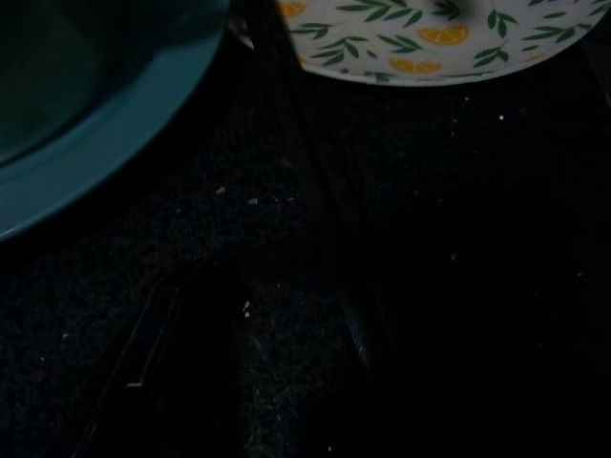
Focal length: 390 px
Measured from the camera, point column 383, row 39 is 13.8 centimetres away.
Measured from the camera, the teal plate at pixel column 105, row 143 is 10.9 centimetres away.
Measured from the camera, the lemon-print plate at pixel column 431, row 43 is 13.8 centimetres away.
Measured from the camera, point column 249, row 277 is 11.3 centimetres away.
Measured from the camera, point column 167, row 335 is 7.4 centimetres away.
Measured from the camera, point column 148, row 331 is 7.4 centimetres away.
